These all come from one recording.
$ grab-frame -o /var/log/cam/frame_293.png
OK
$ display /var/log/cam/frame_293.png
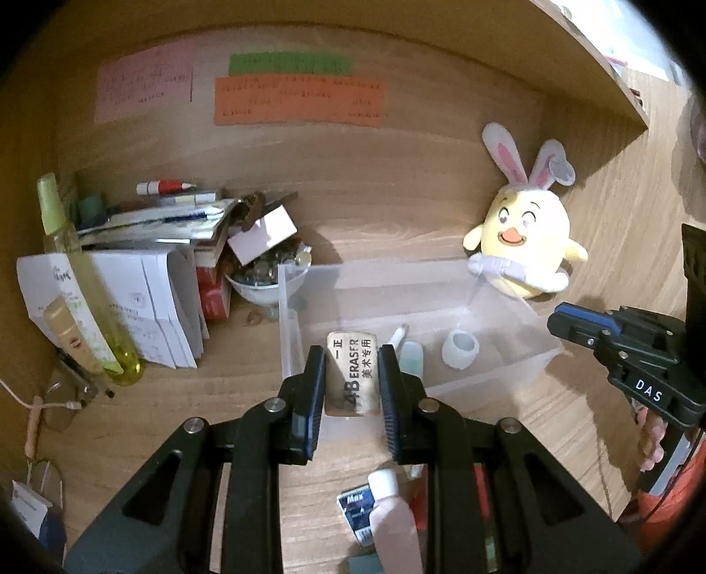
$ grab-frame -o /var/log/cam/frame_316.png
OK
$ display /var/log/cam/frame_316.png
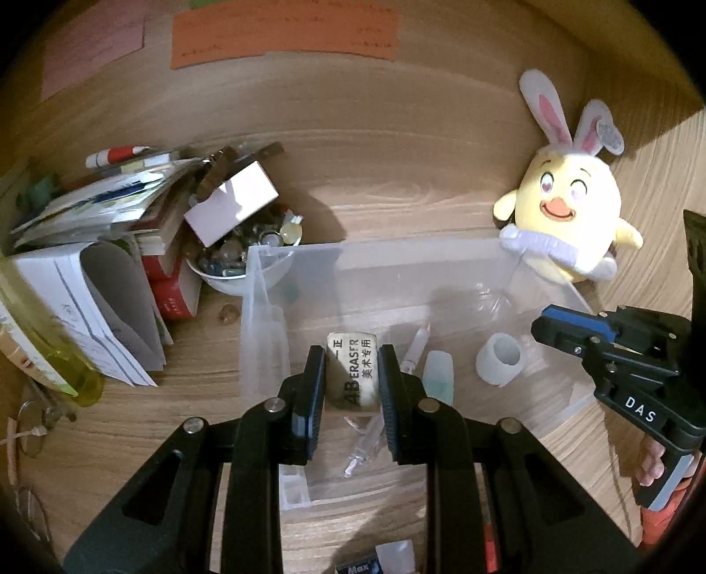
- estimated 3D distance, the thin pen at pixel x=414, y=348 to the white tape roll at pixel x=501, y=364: 7 centimeters
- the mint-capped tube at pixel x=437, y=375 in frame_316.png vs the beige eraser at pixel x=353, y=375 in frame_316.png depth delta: 7 centimeters
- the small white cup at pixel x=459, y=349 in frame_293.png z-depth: 26 centimeters
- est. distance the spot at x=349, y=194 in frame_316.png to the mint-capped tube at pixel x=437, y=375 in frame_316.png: 21 centimeters
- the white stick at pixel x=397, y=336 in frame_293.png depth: 29 centimeters
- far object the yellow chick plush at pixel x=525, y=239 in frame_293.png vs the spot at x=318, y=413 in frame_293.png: the yellow chick plush at pixel x=525, y=239 in frame_293.png
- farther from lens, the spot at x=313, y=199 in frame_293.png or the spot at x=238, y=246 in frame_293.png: the spot at x=313, y=199 in frame_293.png
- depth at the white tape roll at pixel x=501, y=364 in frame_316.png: 18 centimeters
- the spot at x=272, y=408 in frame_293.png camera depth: 7 centimeters
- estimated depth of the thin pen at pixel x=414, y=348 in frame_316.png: 20 centimeters
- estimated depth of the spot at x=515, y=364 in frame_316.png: 18 centimeters
